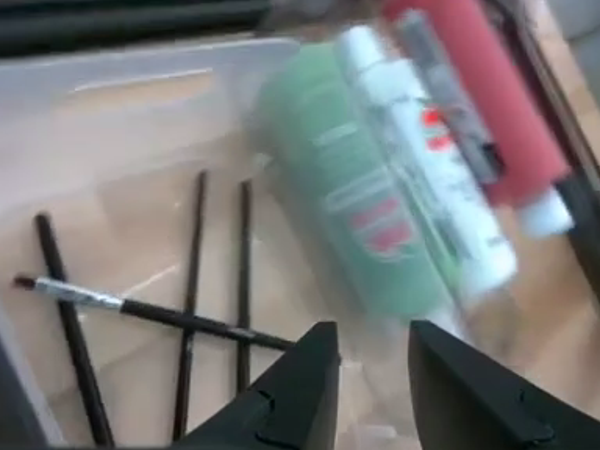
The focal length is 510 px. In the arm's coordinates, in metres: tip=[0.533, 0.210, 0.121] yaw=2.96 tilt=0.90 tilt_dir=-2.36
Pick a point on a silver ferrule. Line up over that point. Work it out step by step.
Silver ferrule: pixel (66, 292)
Going straight down, the gripper lands at: (175, 386)
Error right in the image: about -0.047 m
Error up in the image: about 0.032 m
Image right, in the arm's axes = (cos(yaw), sin(yaw)) = (cos(2.96), sin(2.96)) = (-0.984, 0.181)
Image up, in the arm's axes = (-sin(yaw), cos(yaw)) = (-0.181, -0.984)
Move = error right * image right + error up * image up = -0.047 * (-0.984, 0.181) + 0.032 * (-0.181, -0.984) = (0.040, -0.040) m
Target = tip + move = (0.533, 0.210) + (0.040, -0.040) = (0.573, 0.170) m
Distance to move = sqrt(0.040^2 + (-0.040)^2) = 0.057 m
Already lined up (within 0.02 m)? 0.057 >= 0.02, so no
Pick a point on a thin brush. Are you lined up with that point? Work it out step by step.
Thin brush: pixel (86, 382)
Going straight down, the gripper lands at: (175, 386)
Error right in the image: about -0.035 m
Error up in the image: about 0.000 m
Image right, in the arm's axes = (cos(yaw), sin(yaw)) = (cos(2.96), sin(2.96)) = (-0.984, 0.181)
Image up, in the arm's axes = (-sin(yaw), cos(yaw)) = (-0.181, -0.984)
Move = error right * image right + error up * image up = -0.035 * (-0.984, 0.181) + 0.000 * (-0.181, -0.984) = (0.034, -0.006) m
Target = tip + move = (0.533, 0.210) + (0.034, -0.006) = (0.567, 0.204) m
Distance to move = sqrt(0.034^2 + (-0.006)^2) = 0.035 m
Lined up (within 0.02 m)? 0.035 >= 0.02, so no
